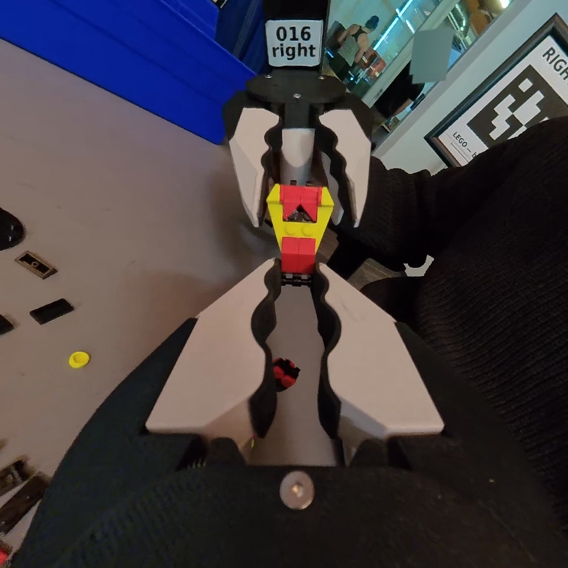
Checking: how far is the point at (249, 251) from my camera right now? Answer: 12 inches
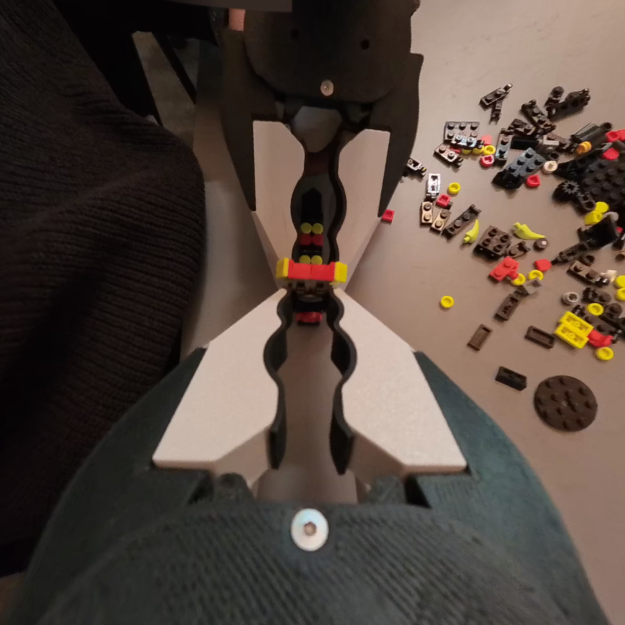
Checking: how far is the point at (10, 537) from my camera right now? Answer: 7 inches
